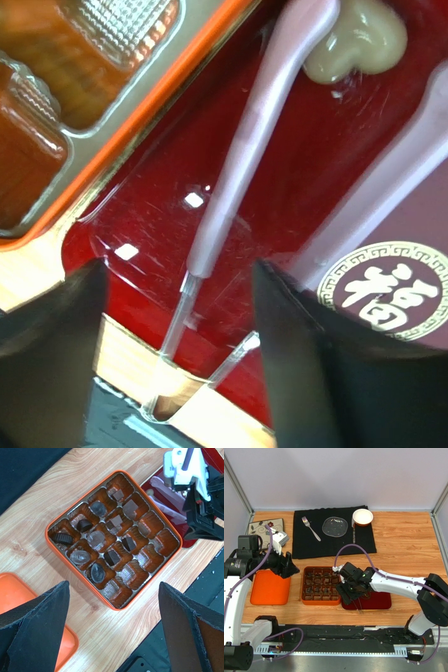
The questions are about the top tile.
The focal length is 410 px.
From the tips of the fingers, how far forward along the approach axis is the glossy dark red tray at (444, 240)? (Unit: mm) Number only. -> 9
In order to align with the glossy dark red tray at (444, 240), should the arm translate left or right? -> right
